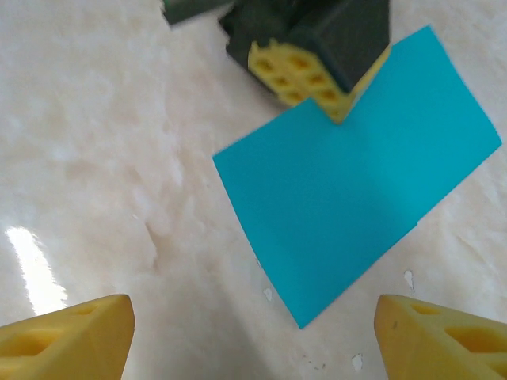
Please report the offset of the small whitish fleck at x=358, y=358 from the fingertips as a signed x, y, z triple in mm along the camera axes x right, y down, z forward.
(52, 48, 62)
